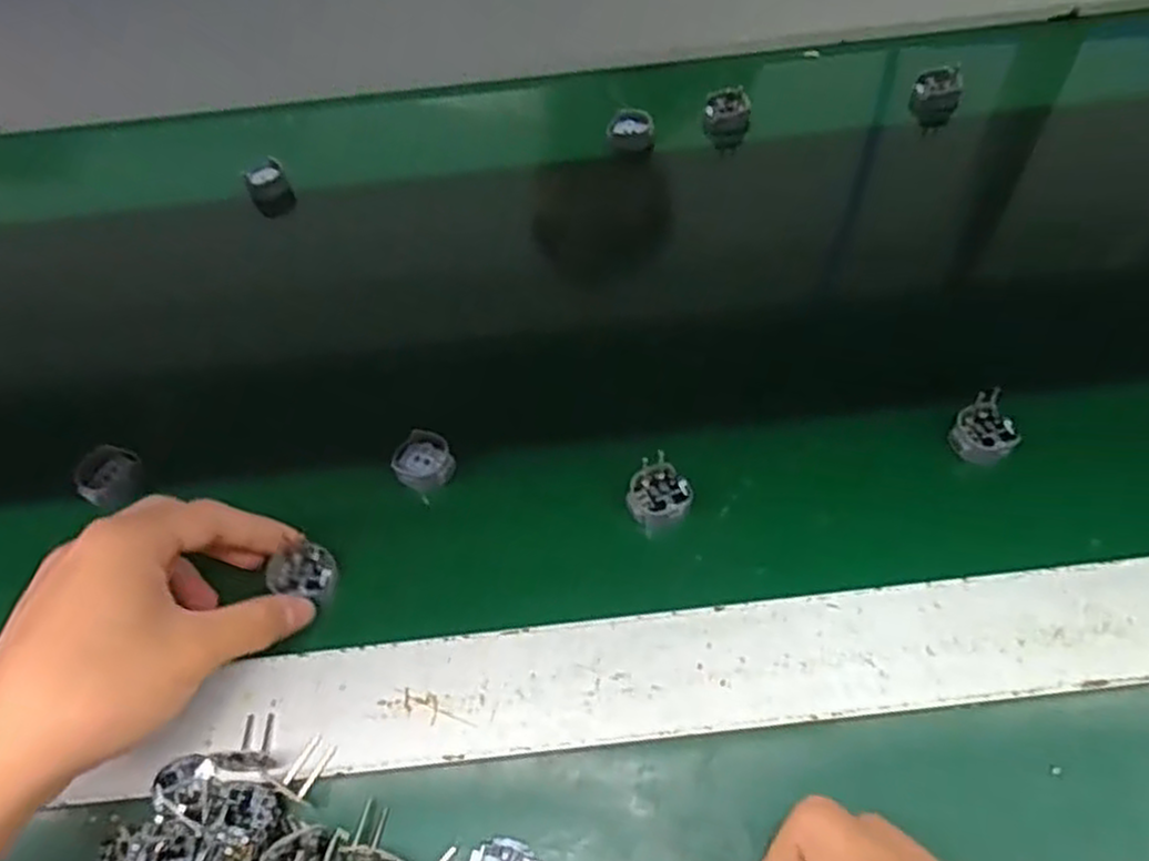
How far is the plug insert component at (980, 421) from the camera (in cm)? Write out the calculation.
Edges: (979, 391), (1007, 455)
Real size ≈ 3.3 cm
Apparent size = √((1007 - 979)² + (455 - 391)²) = 70 px
Focal length ≈ 830 px
Depth = focal length × real size / apparent size = 830 × 3.3 / 70 = 39.1 cm
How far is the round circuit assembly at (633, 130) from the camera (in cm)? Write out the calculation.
Edges: (606, 130), (654, 130)
Real size ≈ 3.1 cm
Apparent size = 654 - 606 = 48 px
Depth = focal length × real size / apparent size = 830 × 3.1 / 48 = 53.6 cm
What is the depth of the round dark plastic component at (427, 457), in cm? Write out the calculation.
Edges: (390, 462), (456, 462)
Real size ≈ 3.2 cm
Apparent size = 456 - 390 = 66 px
Depth = focal length × real size / apparent size = 830 × 3.2 / 66 = 40.2 cm
